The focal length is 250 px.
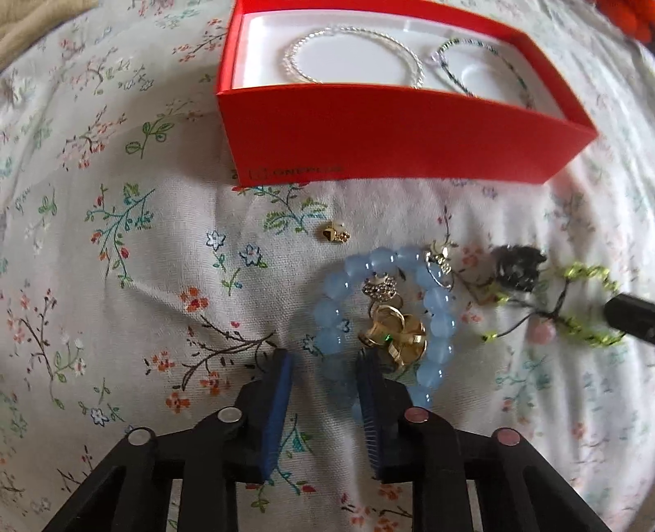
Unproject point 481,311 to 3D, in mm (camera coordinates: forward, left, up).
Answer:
(124, -70, -16)

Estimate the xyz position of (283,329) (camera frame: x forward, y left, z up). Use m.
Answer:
(0.115, 0.018, -0.021)

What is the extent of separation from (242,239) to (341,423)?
0.280ft

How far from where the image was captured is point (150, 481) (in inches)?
1.94

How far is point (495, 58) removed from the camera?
121mm

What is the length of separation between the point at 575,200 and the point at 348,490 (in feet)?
0.692

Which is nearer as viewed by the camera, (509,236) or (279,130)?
(279,130)

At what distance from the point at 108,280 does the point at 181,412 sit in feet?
0.218

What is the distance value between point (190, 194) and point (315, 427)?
4.39 inches

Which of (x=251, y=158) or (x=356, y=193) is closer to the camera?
(x=251, y=158)

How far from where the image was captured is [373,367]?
100 mm

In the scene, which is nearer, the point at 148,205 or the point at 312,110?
the point at 312,110

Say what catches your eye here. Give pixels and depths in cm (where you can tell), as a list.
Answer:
- red box (393, 130): 10.1 cm
- small gold earring (333, 234): 12.6 cm
- blue bead bracelet (436, 305)
- black hair clip (518, 266): 11.6 cm
- silver bracelet (352, 53)

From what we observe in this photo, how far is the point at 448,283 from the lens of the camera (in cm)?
12.6

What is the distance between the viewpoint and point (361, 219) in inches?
5.10

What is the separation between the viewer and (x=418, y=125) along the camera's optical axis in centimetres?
9.8

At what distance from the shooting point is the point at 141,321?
10.5 centimetres

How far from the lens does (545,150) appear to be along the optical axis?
4.30 inches
